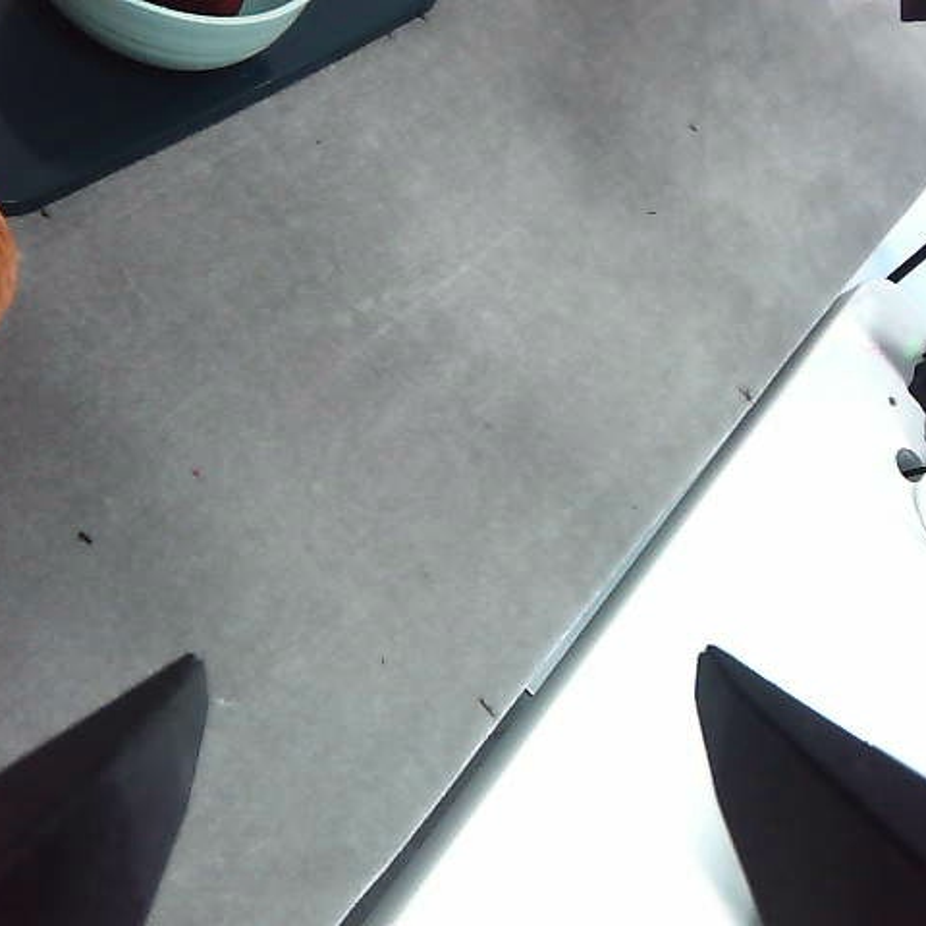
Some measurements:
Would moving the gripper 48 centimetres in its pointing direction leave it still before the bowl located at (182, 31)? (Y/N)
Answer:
N
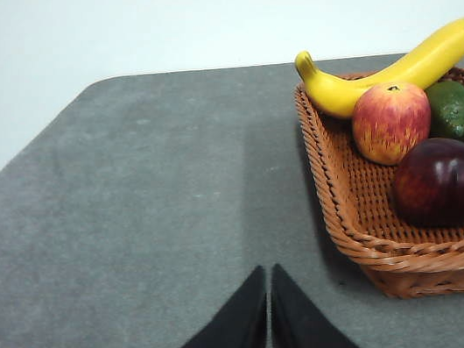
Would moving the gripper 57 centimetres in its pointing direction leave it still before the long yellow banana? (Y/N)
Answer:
N
